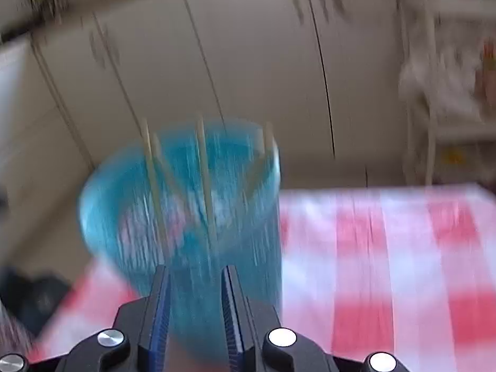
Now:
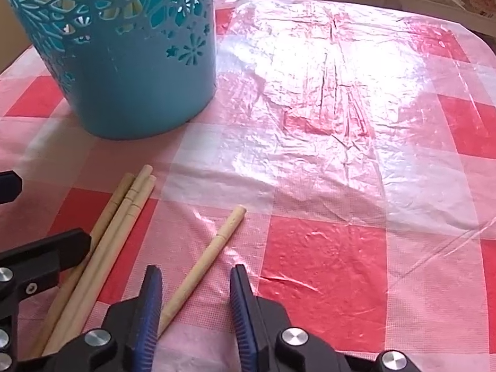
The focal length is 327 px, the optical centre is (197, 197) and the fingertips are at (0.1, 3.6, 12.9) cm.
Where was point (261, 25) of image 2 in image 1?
[311, 241]
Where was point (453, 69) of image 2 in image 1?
[464, 255]
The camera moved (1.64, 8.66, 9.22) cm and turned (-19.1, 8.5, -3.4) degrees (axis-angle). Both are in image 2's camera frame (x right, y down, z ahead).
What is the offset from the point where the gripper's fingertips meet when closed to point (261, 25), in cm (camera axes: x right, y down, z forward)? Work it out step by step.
Same point in image 1: (311, 241)
Lens distortion: too large to triangulate
Depth by eye: about 25.4 cm
Right of the camera: about 5.7 cm
Down from the camera: about -15.0 cm
From the fingertips = (right, down, depth) - fingertips = (5.7, -15.0, 25.4) - (0.1, 3.6, 12.9) = (5.6, -18.6, 12.5) cm
Between the fingers? no
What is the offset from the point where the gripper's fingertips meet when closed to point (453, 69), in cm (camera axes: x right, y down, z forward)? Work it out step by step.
Same point in image 1: (464, 255)
Lens distortion: too large to triangulate
Depth by eye: about 18.6 cm
Right of the camera: about 20.5 cm
Down from the camera: about -10.2 cm
From the fingertips = (right, down, depth) - fingertips = (20.5, -10.2, 18.6) - (0.1, 3.6, 12.9) = (20.4, -13.8, 5.7) cm
Between the fingers? no
